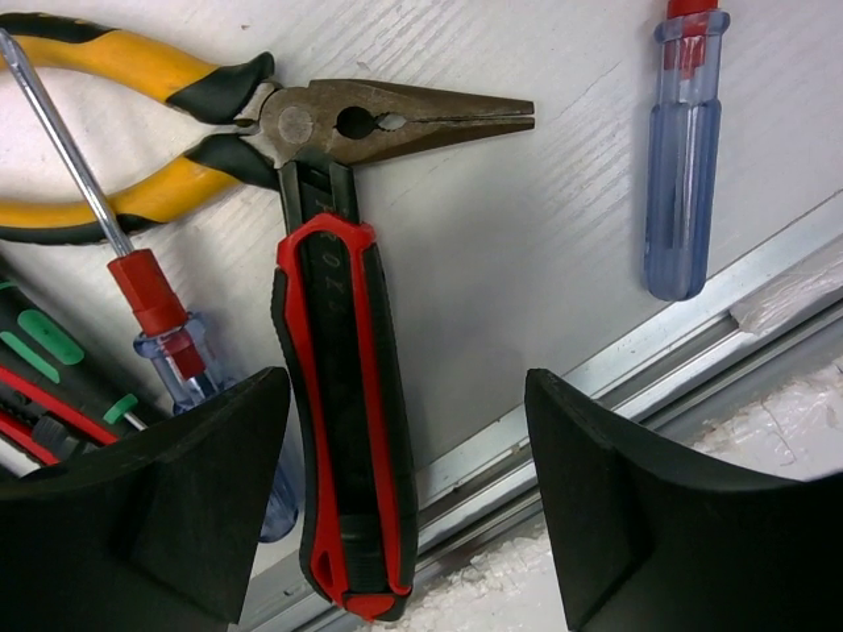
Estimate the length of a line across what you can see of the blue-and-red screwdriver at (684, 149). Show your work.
Real size ≈ 1.5 cm
Edge pixels: (650, 146), (715, 152)
Apparent size = √((715 − 650)² + (152 − 146)²) = 65 px
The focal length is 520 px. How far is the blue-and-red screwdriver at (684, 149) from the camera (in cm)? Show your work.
Depth = focal length × real size ÷ apparent size = 520 × 1.5 ÷ 65 = 12.0 cm
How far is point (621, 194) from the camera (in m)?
0.138
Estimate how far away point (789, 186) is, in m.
0.135
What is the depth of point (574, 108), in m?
0.132
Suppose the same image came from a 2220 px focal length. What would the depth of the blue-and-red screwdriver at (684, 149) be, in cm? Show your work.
Depth = focal length × real size ÷ apparent size = 2220 × 1.5 ÷ 65 = 51.2 cm
